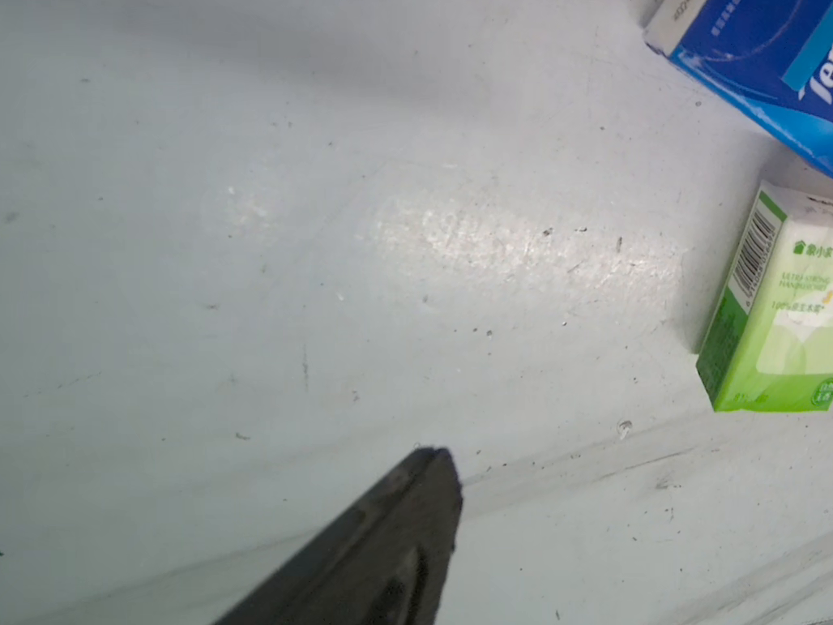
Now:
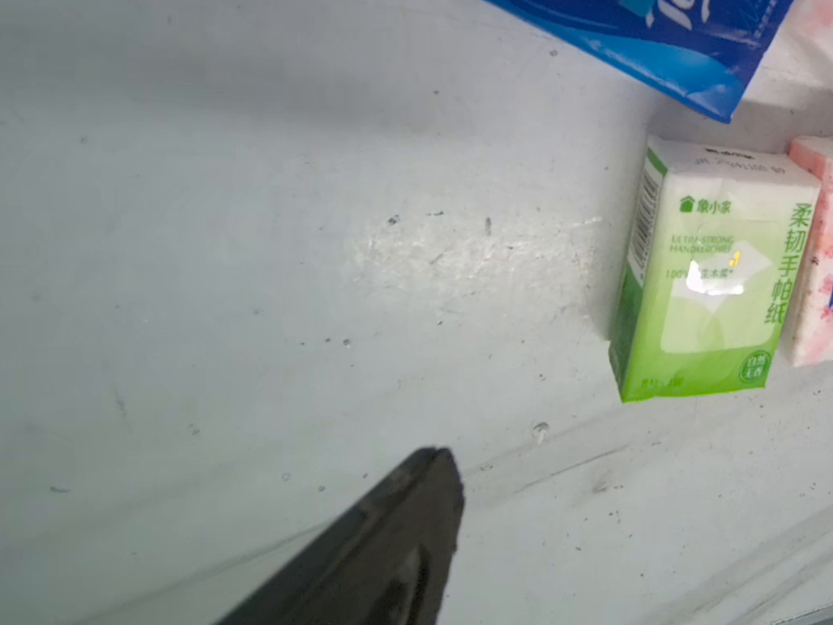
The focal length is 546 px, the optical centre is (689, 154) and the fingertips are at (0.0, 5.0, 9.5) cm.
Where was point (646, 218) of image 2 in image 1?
[757, 253]
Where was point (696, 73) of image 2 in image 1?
[827, 139]
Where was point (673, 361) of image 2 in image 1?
[763, 380]
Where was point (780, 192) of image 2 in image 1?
out of view
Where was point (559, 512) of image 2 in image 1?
[625, 503]
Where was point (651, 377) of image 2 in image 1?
[742, 392]
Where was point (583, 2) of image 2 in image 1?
[755, 76]
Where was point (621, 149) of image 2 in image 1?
[735, 189]
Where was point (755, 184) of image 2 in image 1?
out of view
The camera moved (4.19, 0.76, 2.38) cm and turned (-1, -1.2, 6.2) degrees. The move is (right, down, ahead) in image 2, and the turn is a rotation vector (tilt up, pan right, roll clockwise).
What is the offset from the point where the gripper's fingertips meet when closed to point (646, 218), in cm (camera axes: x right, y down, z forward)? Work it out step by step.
Match in image 1: (757, 253)
Lens distortion: small
With the camera's turn undone = (757, 253) rotated by (1, 1.2, -6.2) degrees = (778, 235)
Parallax in x = 778 - 646 = 132 px
Pixels from centre = 778 - 689 = 89 px
Depth = (focal length * move right - pixels from centre * move ahead) / parallax = (546 * 4.19 - 89 * 2.38) / 132 = (2287.74 - 211.82) / 132 = 2075.92 / 132 = 15.7 cm
Right of the camera ~ -1.2 cm
Down from the camera ~ 1.7 cm
From the fingertips = (right, down, depth) - fingertips = (-1.2, 1.7, 15.7) - (0.0, 5.0, 9.5) = (-1.2, -3.3, 6.2) cm
Would the fingertips close on that exact spot? no
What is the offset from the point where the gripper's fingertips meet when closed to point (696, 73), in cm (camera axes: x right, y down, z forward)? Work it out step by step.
Match in image 1: (827, 139)
Lens distortion: small
With the camera's turn undone = (827, 139) rotated by (1, 1.2, -6.2) degrees = (836, 114)
Parallax in x = 836 - 696 = 140 px
Pixels from centre = 836 - 689 = 147 px
Depth = (focal length * move right - pixels from centre * move ahead) / parallax = (546 * 4.19 - 147 * 2.38) / 140 = (2287.74 - 349.86) / 140 = 1937.88 / 140 = 13.8 cm
Right of the camera ~ 0.2 cm
Down from the camera ~ -1.9 cm
From the fingertips = (right, down, depth) - fingertips = (0.2, -1.9, 13.8) - (0.0, 5.0, 9.5) = (0.2, -6.9, 4.3) cm
Would the fingertips close on that exact spot? no
